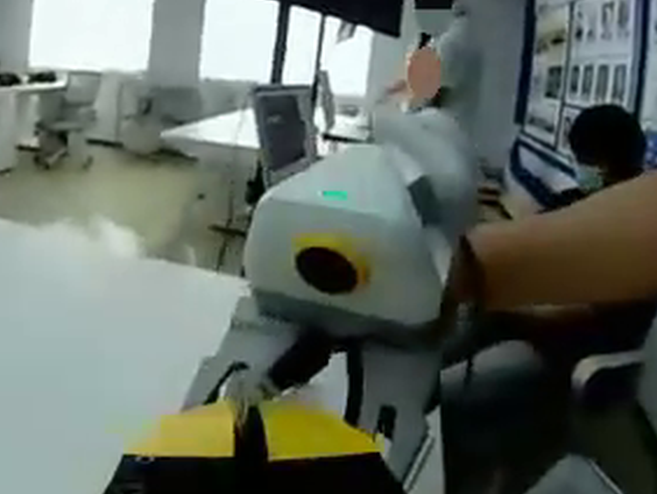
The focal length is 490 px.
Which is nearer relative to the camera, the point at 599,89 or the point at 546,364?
the point at 546,364

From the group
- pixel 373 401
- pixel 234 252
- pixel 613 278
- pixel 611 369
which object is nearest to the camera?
pixel 373 401

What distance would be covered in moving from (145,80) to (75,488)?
15.984 feet

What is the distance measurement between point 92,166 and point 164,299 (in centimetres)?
402.7

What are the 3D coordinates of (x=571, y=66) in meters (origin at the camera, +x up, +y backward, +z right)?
(1.147, -2.934, 1.725)

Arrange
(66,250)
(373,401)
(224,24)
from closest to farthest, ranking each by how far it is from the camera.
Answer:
(373,401), (66,250), (224,24)

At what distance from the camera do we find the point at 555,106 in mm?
3249

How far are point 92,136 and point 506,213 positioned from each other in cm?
416.2

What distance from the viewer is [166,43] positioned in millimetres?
4507

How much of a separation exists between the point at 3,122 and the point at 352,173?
451.0 cm

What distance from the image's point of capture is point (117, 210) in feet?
10.673

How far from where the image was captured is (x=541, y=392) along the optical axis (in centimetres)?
106.9

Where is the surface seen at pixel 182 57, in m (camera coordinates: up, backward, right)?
(1.907, -4.544, -1.446)

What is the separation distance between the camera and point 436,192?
176 mm

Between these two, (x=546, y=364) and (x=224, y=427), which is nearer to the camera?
(x=224, y=427)

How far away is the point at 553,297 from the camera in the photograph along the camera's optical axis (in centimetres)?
29.0

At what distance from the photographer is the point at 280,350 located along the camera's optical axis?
0.643 feet

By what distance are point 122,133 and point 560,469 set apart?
4.978 m

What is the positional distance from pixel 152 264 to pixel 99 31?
4.766 m

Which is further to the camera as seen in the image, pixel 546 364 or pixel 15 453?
pixel 546 364

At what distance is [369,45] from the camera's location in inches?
171.92

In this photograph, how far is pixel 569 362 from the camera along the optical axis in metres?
1.081

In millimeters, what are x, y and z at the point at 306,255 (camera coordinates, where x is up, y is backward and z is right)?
(-3, -168, -7)
